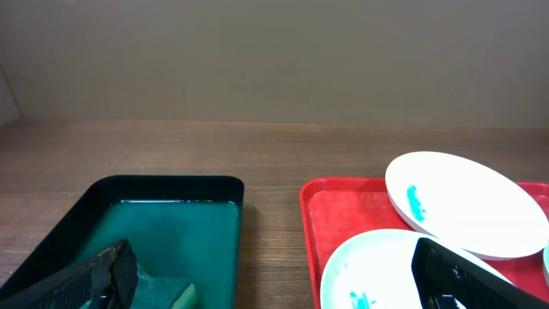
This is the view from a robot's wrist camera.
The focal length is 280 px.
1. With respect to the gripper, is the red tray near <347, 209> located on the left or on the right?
right
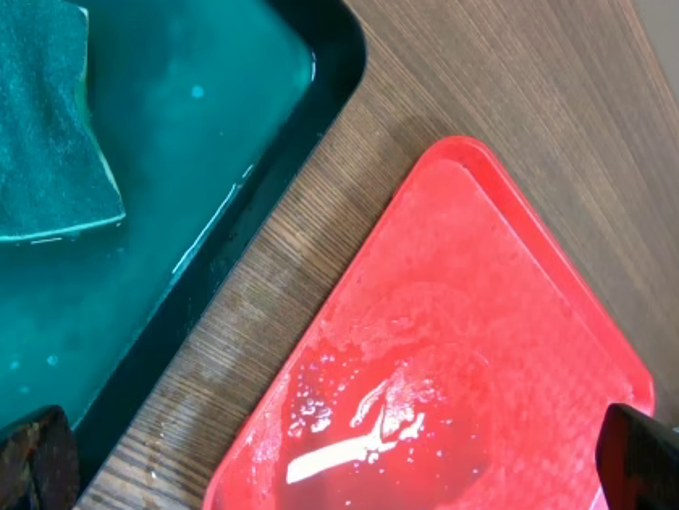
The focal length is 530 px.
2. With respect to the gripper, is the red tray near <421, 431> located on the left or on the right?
right
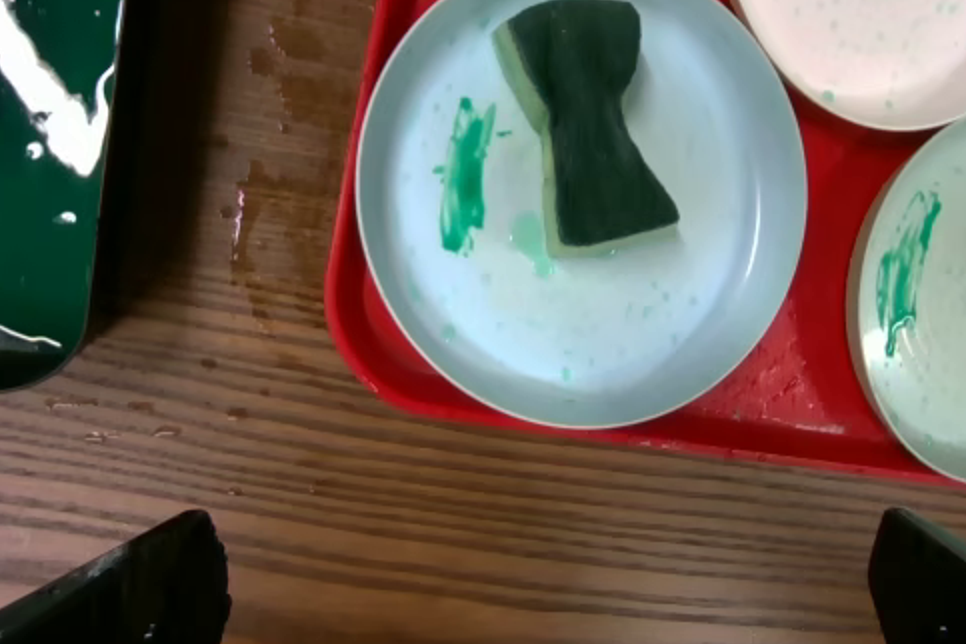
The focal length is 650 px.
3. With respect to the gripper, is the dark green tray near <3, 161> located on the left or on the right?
left
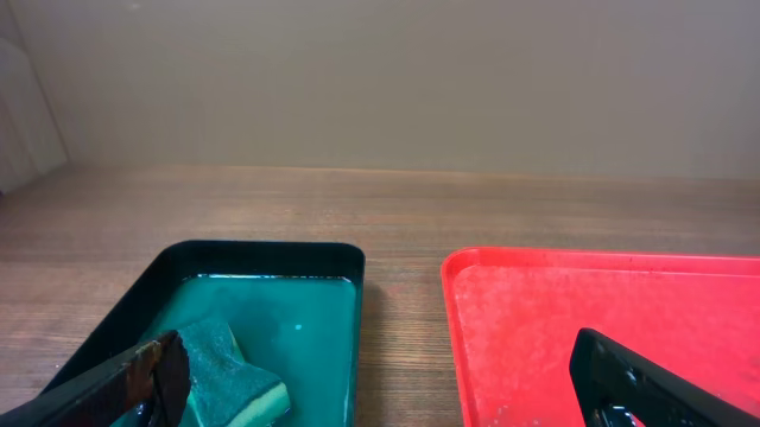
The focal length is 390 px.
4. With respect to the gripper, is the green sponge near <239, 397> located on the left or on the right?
left
